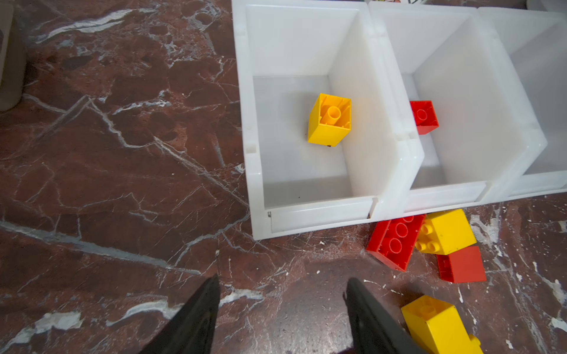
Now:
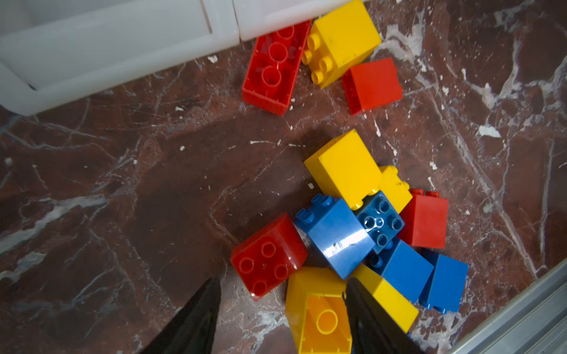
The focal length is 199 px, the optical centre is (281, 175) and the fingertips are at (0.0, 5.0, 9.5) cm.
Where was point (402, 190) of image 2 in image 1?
out of view
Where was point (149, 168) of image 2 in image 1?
[294, 281]
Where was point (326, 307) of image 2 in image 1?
out of view
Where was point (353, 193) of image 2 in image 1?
out of view
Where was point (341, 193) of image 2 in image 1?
out of view
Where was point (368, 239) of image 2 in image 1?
out of view
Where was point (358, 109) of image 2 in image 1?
[449, 279]
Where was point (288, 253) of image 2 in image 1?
out of view
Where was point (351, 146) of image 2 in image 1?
[452, 319]
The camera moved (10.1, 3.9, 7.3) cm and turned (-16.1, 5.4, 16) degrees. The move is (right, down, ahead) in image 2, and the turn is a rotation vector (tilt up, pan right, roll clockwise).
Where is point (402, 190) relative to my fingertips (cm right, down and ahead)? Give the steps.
Match in image 1: out of view, so can't triangulate
Estimated depth ≈ 15.5 cm
Right of the camera = (x − centre x) × depth / focal length = (402 − 281) × 15.5 / 199 = 9.4 cm
Down from the camera = (y − centre y) × depth / focal length = (190 − 175) × 15.5 / 199 = 1.2 cm
From the fingertips = (right, down, depth) − fingertips = (9.4, 1.2, 15.5) − (0.0, 5.0, 9.5) = (9.4, -3.8, 6.0) cm
Would closing now pinch that exact spot? no
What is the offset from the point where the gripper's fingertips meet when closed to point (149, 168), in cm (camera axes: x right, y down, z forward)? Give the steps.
Match in image 1: (294, 281)
Lens distortion: small
With the camera's turn undone = (294, 281) rotated by (16.1, -5.4, -16) degrees = (293, 213)
Shift in x = 293 − 149 = 144 px
Pixels from centre = 293 − 281 = 12 px
Depth = (focal length × move right − pixels from centre × move ahead) / shift = (199 × 10.1 − 12 × 7.3) / 144 = (2009.9 − 87.6) / 144 = 1922.3 / 144 = 13.3 cm
Right of the camera = (x − centre x) × depth / focal length = (149 − 281) × 13.3 / 199 = -8.8 cm
Down from the camera = (y − centre y) × depth / focal length = (168 − 175) × 13.3 / 199 = -0.5 cm
From the fingertips = (right, down, depth) − fingertips = (-8.8, -0.5, 13.3) − (0.0, 5.0, 9.5) = (-8.8, -5.5, 3.8) cm
Would closing now pinch that exact spot? no
